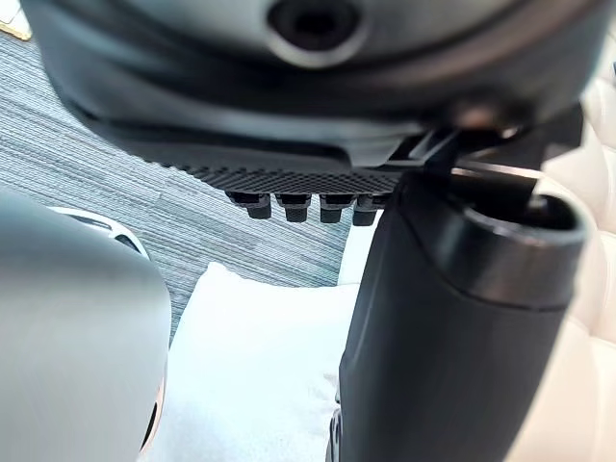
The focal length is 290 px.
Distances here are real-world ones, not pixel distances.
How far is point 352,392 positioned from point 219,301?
0.464m

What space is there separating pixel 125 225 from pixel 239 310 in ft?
1.094

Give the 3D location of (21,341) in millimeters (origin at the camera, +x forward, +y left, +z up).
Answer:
(117, 124, -39)

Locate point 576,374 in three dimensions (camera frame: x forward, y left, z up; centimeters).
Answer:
(39.3, -35.4, -17.7)

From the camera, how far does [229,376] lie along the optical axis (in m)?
0.386

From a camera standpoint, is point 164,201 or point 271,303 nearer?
point 271,303

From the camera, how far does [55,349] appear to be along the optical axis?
0.131 meters

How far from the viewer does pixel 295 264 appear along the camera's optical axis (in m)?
0.716

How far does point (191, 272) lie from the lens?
2.021ft

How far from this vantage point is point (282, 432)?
0.318 meters

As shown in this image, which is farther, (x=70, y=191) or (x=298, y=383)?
(x=70, y=191)

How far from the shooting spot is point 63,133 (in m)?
0.555

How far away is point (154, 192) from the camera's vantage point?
607mm

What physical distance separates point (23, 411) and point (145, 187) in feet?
1.893

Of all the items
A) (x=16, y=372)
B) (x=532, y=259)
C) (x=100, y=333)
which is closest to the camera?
(x=532, y=259)

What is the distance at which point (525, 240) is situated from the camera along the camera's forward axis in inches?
1.76

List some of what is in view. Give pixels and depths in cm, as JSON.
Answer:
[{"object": "white cushion", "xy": [251, 374], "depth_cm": 36.5}]

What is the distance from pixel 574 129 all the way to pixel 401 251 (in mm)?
39
